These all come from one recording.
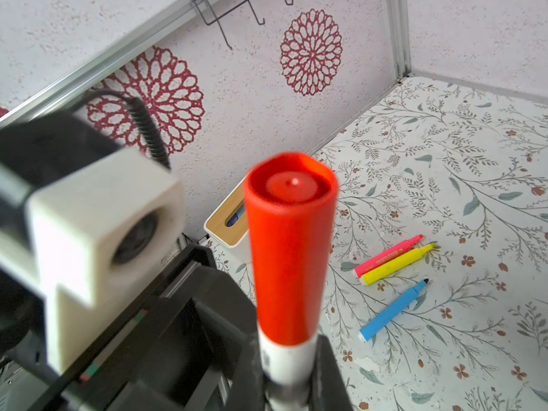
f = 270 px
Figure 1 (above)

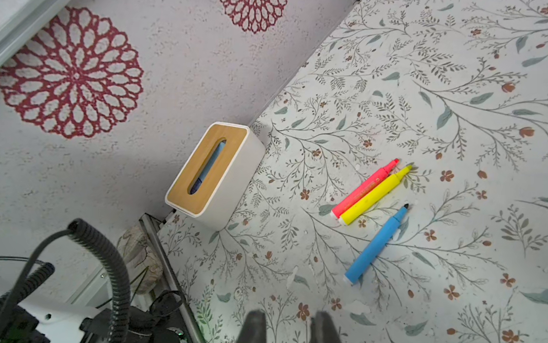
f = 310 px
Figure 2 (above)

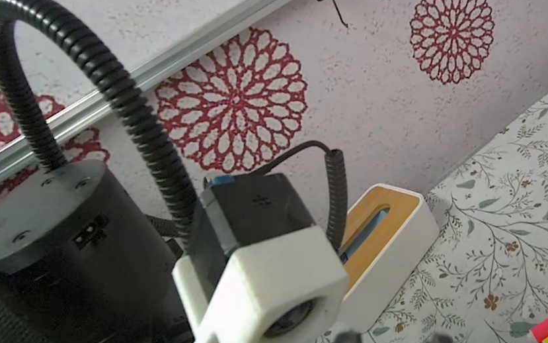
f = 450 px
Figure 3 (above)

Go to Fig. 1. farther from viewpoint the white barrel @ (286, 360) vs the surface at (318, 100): the surface at (318, 100)
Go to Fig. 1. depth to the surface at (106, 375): 10.3 centimetres
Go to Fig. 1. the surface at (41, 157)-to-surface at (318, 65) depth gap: 56.8 centimetres
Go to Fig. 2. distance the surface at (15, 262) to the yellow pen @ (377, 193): 66.0 centimetres
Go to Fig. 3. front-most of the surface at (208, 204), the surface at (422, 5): the surface at (208, 204)
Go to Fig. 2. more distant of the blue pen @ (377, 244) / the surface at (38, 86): the surface at (38, 86)
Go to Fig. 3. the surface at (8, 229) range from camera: 20.7 centimetres
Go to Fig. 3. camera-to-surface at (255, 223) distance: 14.2 centimetres
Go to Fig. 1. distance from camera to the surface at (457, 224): 40.3 centimetres
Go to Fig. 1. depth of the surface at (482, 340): 31.2 centimetres
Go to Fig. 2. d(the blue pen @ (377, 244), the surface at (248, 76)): 46.8 centimetres
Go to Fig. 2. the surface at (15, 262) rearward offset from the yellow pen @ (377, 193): 18.6 centimetres
